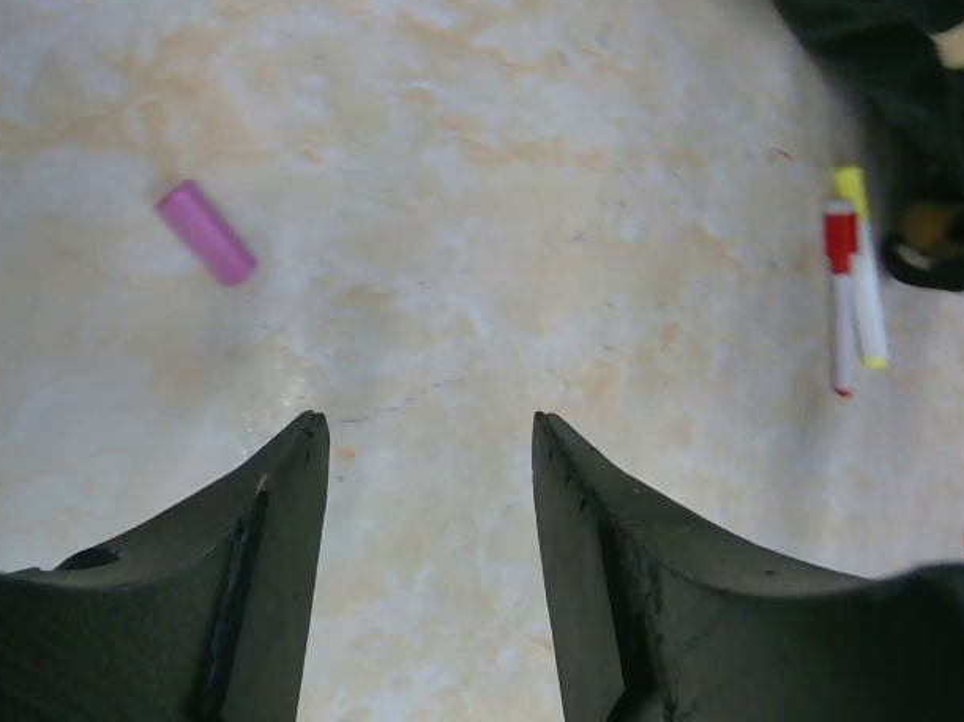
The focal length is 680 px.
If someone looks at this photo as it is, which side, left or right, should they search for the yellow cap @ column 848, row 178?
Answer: right
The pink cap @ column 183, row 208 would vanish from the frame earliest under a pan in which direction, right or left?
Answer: right
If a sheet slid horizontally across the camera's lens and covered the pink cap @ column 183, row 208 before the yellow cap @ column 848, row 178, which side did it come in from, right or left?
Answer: left
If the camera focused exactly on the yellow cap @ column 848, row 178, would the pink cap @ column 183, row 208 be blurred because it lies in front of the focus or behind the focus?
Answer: in front of the focus
